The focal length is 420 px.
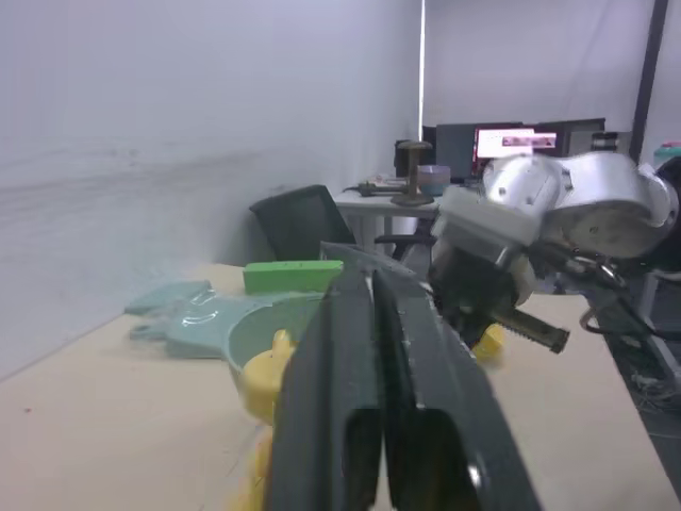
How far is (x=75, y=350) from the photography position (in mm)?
616

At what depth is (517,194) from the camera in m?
0.268

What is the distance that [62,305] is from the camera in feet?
1.988

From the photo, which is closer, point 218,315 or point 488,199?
point 488,199

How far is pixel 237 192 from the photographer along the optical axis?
0.978m

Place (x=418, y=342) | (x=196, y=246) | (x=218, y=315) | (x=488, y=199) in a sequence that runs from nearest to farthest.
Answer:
(x=418, y=342) < (x=488, y=199) < (x=218, y=315) < (x=196, y=246)

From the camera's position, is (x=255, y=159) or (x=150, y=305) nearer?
(x=150, y=305)

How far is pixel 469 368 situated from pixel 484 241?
18.3 centimetres

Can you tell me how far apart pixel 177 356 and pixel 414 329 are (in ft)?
1.938

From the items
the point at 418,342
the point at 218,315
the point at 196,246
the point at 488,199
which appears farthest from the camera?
the point at 196,246

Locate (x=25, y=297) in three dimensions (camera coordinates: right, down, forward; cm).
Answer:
(-42.6, 5.6, 56.1)

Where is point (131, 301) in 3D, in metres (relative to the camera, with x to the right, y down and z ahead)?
(-0.358, 0.078, 0.716)

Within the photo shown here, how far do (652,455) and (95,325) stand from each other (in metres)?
0.734

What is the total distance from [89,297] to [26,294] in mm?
91

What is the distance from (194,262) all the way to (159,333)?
232 millimetres

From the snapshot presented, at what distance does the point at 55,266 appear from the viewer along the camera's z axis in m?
0.595

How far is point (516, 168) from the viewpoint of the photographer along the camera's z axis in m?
0.281

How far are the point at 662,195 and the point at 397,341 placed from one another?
0.313 m

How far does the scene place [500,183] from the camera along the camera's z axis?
277 millimetres

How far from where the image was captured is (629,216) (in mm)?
282

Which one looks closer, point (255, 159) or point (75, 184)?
point (75, 184)

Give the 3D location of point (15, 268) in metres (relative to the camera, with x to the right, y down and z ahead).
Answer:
(-0.429, 0.016, 0.549)

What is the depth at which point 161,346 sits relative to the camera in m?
0.618
